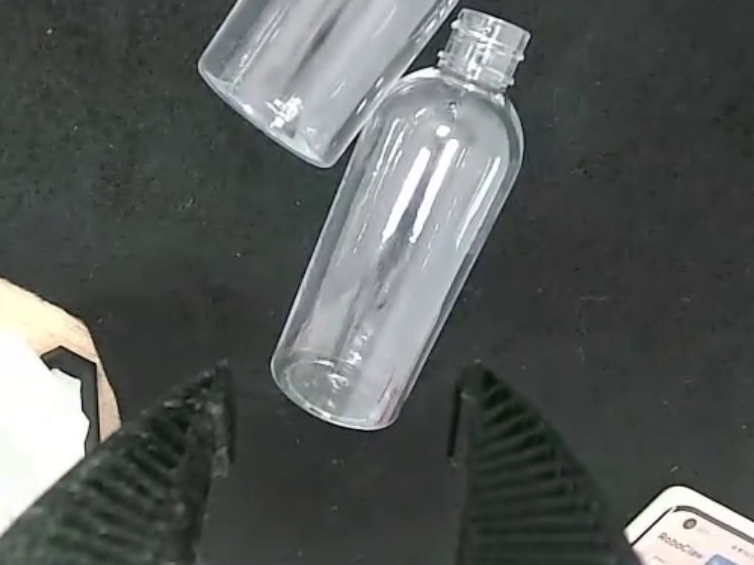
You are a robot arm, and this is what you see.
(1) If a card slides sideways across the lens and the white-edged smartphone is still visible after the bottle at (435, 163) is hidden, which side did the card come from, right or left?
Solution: Left.
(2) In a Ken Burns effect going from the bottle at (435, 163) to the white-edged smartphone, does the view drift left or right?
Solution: Right.
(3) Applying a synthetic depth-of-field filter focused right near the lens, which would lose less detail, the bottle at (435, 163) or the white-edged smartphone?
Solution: The bottle.
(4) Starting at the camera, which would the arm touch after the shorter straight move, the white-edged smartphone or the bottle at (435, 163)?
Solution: The bottle.
